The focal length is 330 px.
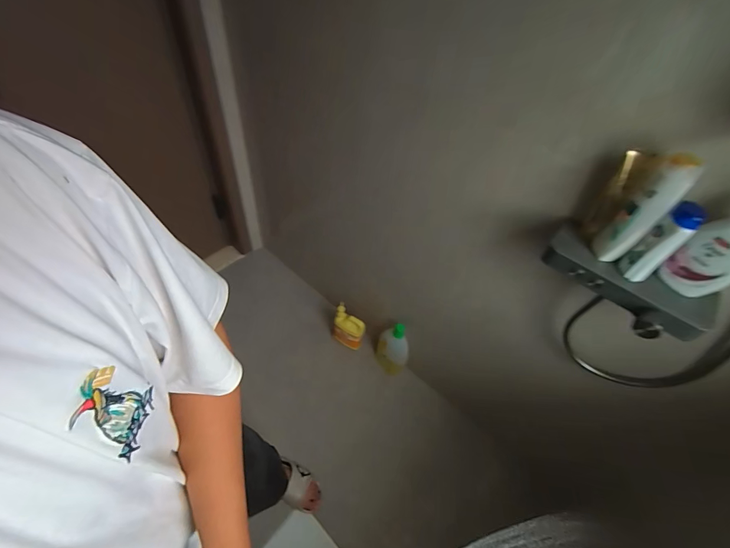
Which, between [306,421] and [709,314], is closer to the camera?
[709,314]

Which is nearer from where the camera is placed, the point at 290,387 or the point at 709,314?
the point at 709,314

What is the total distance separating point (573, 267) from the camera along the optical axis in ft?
2.237

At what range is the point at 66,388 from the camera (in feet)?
0.542

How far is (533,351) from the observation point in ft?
4.416

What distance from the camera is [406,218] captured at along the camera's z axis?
1309 mm

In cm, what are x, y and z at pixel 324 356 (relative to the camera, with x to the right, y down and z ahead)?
(-20.1, 41.3, 165.3)

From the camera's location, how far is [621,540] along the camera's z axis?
65.4cm

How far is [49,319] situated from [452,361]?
60.12 inches

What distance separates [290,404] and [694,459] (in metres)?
1.456

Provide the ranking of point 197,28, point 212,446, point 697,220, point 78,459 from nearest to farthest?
1. point 78,459
2. point 212,446
3. point 697,220
4. point 197,28

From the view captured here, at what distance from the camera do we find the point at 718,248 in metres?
0.561

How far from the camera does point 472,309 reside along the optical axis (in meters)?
1.437

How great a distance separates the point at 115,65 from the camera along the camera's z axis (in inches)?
50.58

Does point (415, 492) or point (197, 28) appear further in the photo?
point (415, 492)

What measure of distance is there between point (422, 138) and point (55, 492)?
102.7 cm

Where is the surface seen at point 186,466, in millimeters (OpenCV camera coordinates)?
(-184, 199, 342)

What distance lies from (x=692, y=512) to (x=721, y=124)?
1.193 metres

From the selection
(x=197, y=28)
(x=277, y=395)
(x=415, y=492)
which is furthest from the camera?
(x=277, y=395)

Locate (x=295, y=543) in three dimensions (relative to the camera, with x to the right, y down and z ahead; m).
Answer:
(-0.248, 0.960, 1.176)

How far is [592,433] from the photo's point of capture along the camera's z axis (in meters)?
1.243

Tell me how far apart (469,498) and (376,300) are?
903 mm

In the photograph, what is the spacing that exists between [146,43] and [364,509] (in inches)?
76.45
